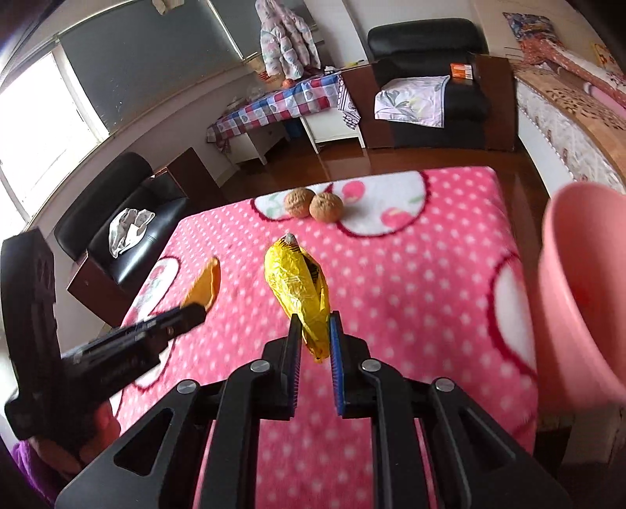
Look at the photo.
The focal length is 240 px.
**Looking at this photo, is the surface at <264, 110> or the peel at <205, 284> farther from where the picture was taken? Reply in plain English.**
The surface at <264, 110>, I'd say.

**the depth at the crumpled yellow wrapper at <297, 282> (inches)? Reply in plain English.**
I'd estimate 5.4 inches.

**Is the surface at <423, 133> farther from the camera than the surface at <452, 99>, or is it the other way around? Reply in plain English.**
The surface at <423, 133> is more distant.

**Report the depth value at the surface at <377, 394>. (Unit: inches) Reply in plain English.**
Approximately 2.5 inches.

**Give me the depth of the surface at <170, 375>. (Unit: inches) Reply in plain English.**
8.2 inches, roughly.

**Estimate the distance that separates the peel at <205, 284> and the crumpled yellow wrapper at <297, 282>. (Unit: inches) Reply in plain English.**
3.7 inches or so.

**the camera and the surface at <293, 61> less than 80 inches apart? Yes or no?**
Yes.

